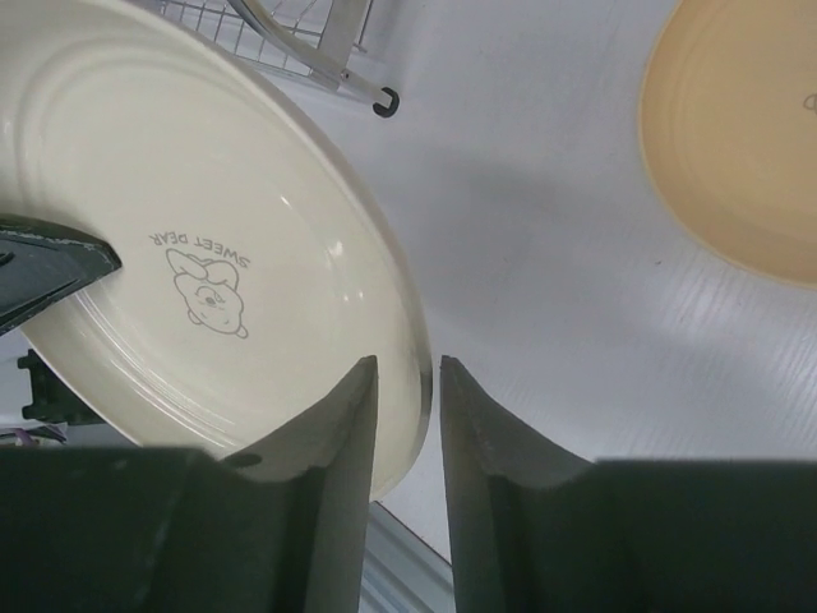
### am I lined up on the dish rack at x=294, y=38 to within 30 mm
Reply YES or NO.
NO

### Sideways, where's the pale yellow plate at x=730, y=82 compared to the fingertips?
179 mm right

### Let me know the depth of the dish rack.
Approximately 322 mm

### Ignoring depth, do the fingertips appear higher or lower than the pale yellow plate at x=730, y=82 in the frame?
Lower

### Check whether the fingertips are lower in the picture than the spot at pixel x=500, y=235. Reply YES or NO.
YES

